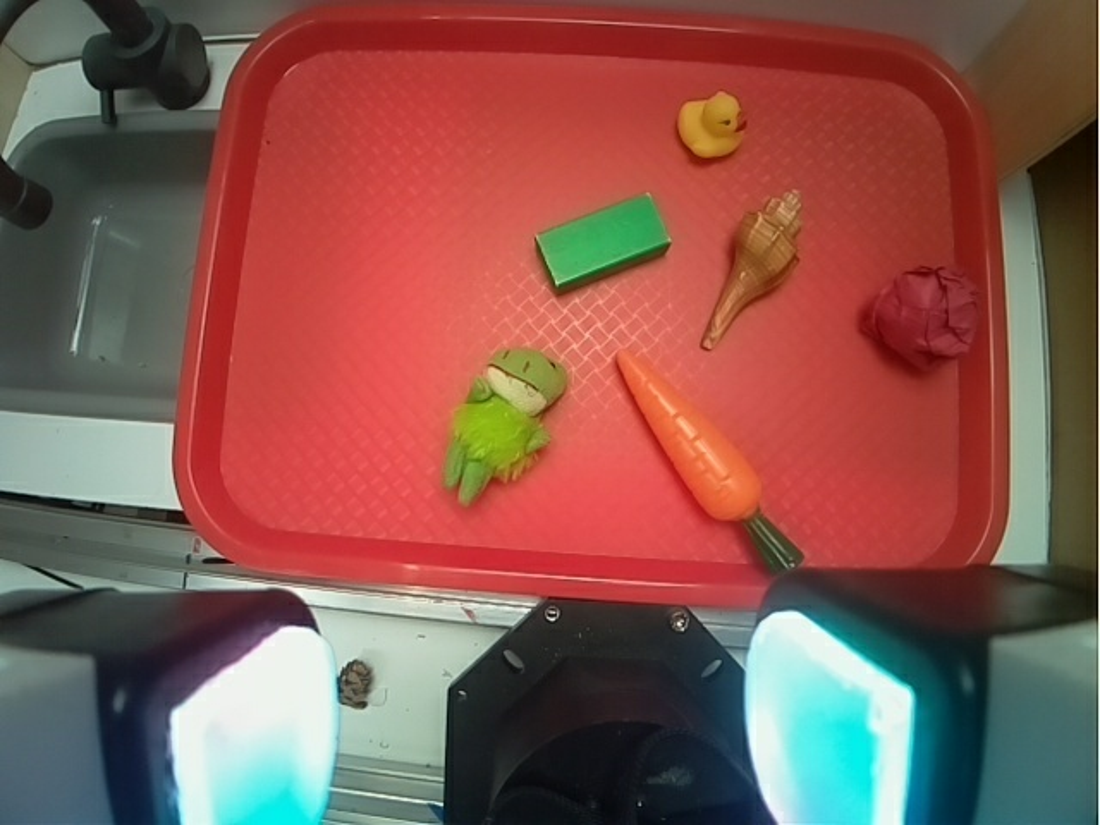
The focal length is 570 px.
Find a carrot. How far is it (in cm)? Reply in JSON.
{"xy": [690, 440], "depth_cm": 25.7}
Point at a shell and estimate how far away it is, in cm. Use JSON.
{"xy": [760, 262], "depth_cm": 26.3}
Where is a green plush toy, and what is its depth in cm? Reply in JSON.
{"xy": [501, 423], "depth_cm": 24.6}
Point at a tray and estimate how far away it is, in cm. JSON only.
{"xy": [198, 310], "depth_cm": 27.9}
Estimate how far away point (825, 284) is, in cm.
28.2
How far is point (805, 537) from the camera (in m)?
0.268
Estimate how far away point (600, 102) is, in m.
0.298
